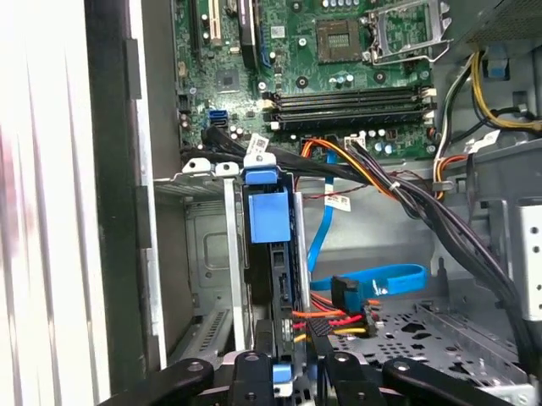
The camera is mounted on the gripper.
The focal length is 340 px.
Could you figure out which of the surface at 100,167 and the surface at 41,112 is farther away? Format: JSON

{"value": "surface at 41,112"}

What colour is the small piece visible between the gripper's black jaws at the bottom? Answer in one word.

Blue

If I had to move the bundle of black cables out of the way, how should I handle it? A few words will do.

Gently, without tugging the connectors

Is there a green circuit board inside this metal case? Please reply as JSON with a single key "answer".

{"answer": "yes"}

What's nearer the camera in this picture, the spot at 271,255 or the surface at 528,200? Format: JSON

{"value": "spot at 271,255"}

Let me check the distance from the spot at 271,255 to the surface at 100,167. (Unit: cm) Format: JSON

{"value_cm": 9.8}

